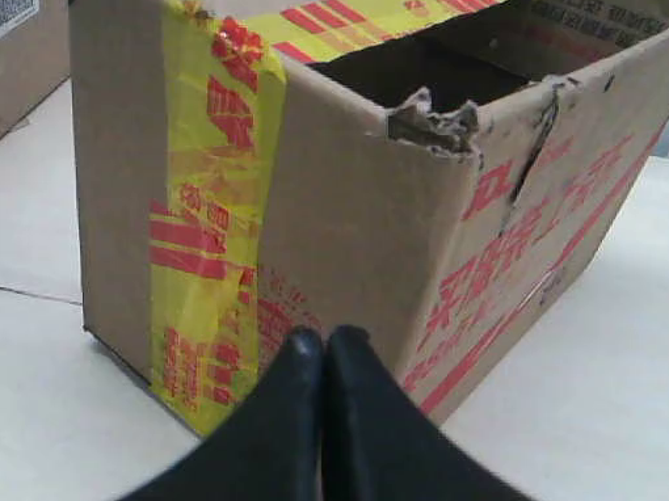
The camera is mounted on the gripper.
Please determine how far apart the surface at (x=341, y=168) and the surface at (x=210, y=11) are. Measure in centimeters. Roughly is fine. 7 cm
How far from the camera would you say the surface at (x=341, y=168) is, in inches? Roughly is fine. 8 in
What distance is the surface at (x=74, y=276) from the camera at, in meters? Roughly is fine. 0.40 m
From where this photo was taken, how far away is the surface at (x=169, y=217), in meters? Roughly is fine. 0.26 m
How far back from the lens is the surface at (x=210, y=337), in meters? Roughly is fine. 0.28 m
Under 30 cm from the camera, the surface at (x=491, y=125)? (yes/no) Yes
